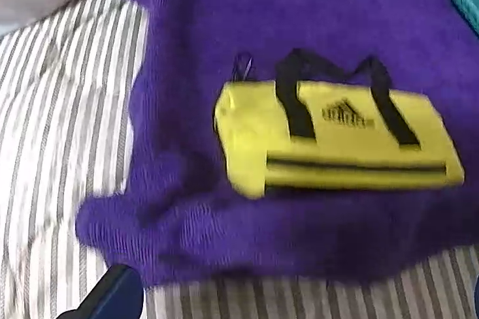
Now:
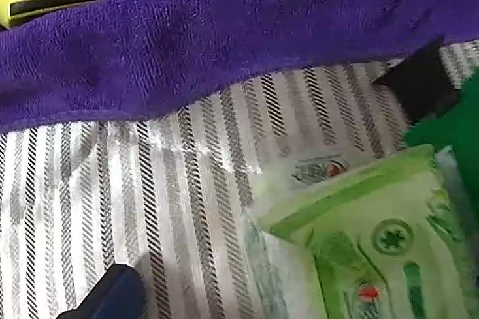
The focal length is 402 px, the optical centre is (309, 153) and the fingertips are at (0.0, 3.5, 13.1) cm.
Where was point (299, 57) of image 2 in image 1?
[476, 238]
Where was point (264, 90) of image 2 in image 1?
[452, 266]
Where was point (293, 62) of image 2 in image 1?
[472, 241]
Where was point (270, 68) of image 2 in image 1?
[456, 245]
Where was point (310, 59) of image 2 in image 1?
out of view
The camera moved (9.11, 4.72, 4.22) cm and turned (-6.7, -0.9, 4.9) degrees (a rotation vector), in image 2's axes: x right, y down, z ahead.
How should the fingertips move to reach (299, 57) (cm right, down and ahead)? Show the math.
Same point in image 1: (476, 238)
Lens distortion: too large to triangulate
Depth ≈ 14.4 cm
Right of the camera = (x − centre x) × depth ÷ focal length = (299 − 309) × 14.4 ÷ 402 = -0.4 cm
Down from the camera = (y − centre y) × depth ÷ focal length = (57 − 153) × 14.4 ÷ 402 = -3.4 cm
From the fingertips = (right, down, depth) − fingertips = (-0.4, -3.4, 14.4) − (0.0, 3.5, 13.1) = (-0.4, -6.9, 1.3) cm
Between the fingers? no
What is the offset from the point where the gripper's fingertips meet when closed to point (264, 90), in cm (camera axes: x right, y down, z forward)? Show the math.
Same point in image 1: (452, 266)
Lens distortion: large, but it mostly cancels out here
Without the rotation = (452, 266) rotated by (6.7, 0.9, -4.9) degrees = (463, 205)
Parallax in x = 463 − 264 = 199 px
Pixels from centre = 463 − 309 = 154 px
Depth = (focal length × move right − pixels from centre × move ahead) ÷ parallax = (402 × 9.11 − 154 × 4.22) ÷ 199 = (3662.22 − 649.88) ÷ 199 = 3012.34 ÷ 199 = 15.1 cm
Right of the camera = (x − centre x) × depth ÷ focal length = (264 − 309) × 15.1 ÷ 402 = -1.7 cm
Down from the camera = (y − centre y) × depth ÷ focal length = (90 − 153) × 15.1 ÷ 402 = -2.4 cm
From the fingertips = (right, down, depth) − fingertips = (-1.7, -2.4, 15.1) − (0.0, 3.5, 13.1) = (-1.7, -5.9, 2.0) cm
Between the fingers? no
